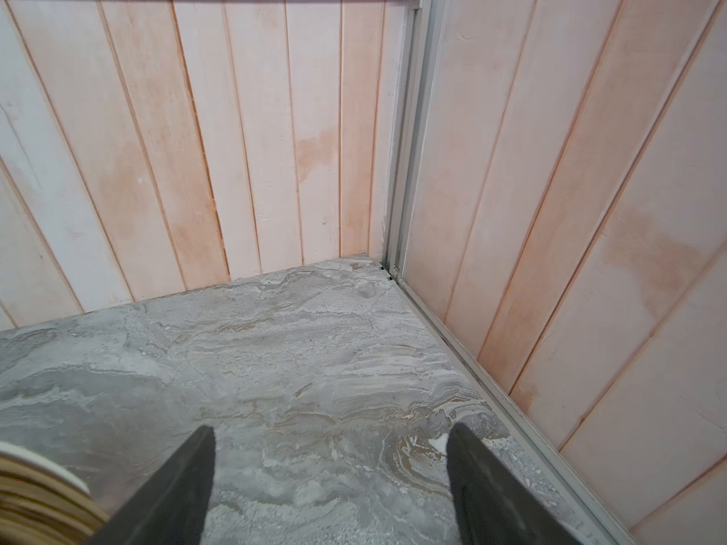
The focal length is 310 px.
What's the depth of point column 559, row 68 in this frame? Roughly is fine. Estimated at 11 inches.
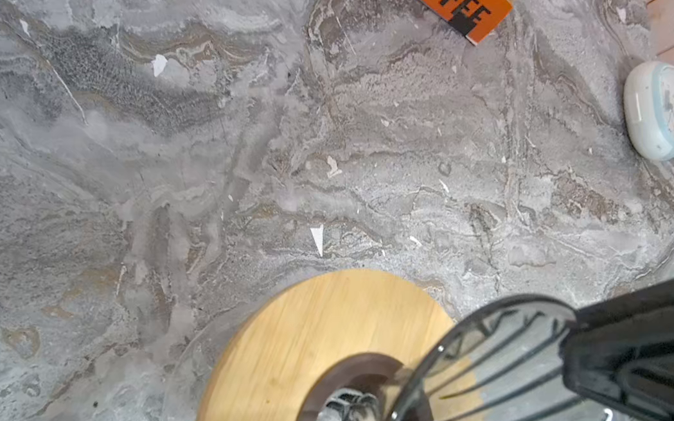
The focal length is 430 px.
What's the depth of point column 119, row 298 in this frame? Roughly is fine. Estimated at 9 inches.
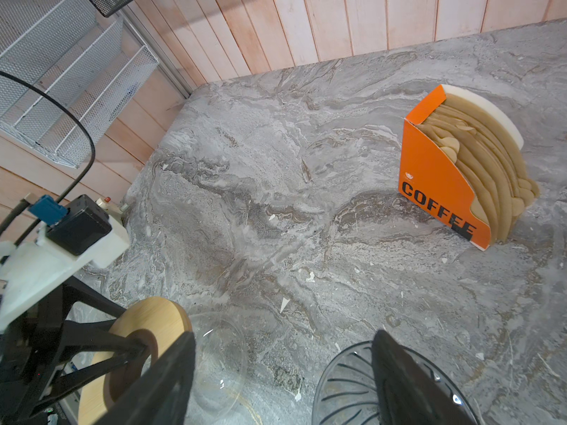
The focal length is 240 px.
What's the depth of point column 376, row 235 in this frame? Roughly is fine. Estimated at 12 inches.
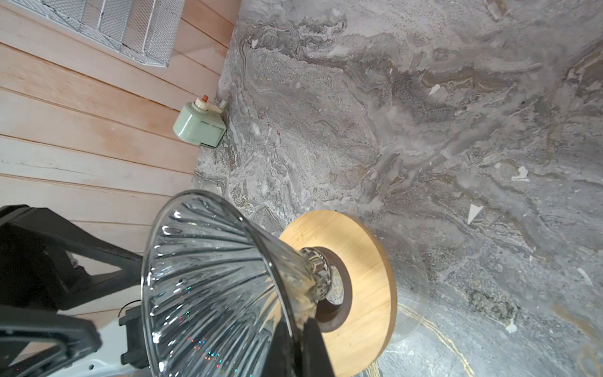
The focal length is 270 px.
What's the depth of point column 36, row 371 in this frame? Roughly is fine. Estimated at 5 inches.
